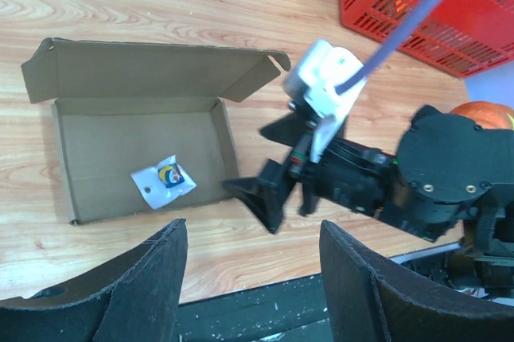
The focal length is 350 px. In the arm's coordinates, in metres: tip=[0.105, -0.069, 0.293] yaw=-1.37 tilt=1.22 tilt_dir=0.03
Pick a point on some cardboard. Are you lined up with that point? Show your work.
Cardboard: pixel (138, 91)
Going straight down, the gripper lands at: (146, 263)
Error right in the picture ≈ -0.036 m
Error up in the picture ≈ 0.181 m
Picture right, in the arm's axes = (cos(yaw), sin(yaw)) = (cos(-1.37), sin(-1.37)) = (0.199, -0.980)
Picture up, in the arm's axes = (-sin(yaw), cos(yaw)) = (0.980, 0.199)
Move = error right × picture right + error up × picture up = -0.036 × (0.199, -0.980) + 0.181 × (0.980, 0.199) = (0.170, 0.071) m
Target = tip + move = (0.105, -0.069) + (0.170, 0.071) = (0.275, 0.002) m
Length of the move = √(0.170² + 0.071²) = 0.184 m
Lined up (within 0.02 m)? 0.184 ≥ 0.02, so no
